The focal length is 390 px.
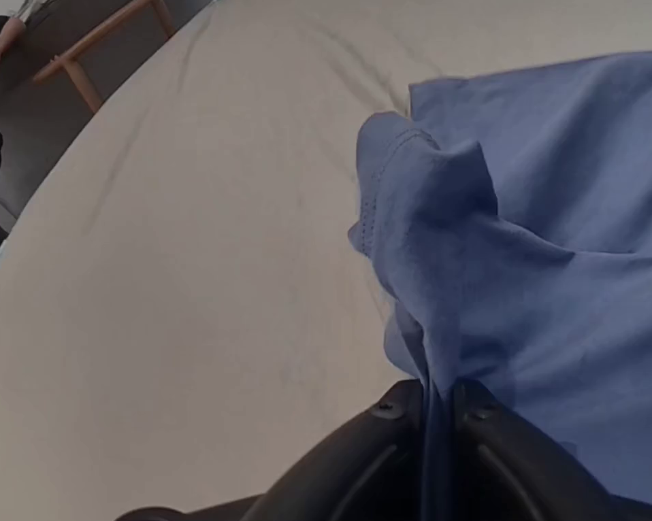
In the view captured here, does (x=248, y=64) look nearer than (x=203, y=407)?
No

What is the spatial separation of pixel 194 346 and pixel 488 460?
0.722 ft

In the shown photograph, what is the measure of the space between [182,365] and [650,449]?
26.0 cm

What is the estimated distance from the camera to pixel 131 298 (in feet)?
1.002

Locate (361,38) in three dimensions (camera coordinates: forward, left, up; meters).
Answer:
(0.409, -0.030, 0.262)

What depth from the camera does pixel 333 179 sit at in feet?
0.936

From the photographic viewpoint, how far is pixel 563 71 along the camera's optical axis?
23.2cm

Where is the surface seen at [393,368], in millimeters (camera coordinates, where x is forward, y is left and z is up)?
(193, -33, -56)

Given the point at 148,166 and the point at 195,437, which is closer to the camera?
the point at 195,437

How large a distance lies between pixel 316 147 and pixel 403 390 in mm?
251

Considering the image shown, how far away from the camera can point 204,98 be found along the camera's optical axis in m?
0.462

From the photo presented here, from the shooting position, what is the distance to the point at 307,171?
301 millimetres

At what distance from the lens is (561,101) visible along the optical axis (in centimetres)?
20.7

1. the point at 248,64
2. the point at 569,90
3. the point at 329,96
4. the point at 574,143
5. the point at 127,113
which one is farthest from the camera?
the point at 127,113

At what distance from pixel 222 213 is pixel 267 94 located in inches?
6.61

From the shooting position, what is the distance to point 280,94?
0.393 metres

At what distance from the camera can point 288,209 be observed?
0.286 metres

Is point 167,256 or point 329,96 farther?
point 329,96

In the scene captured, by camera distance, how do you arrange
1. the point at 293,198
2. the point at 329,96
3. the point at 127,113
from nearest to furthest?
the point at 293,198
the point at 329,96
the point at 127,113

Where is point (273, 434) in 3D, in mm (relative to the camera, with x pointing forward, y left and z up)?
(201, 32, -94)

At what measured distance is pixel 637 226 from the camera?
0.143m

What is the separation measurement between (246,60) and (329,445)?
529 millimetres

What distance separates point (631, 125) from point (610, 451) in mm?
198
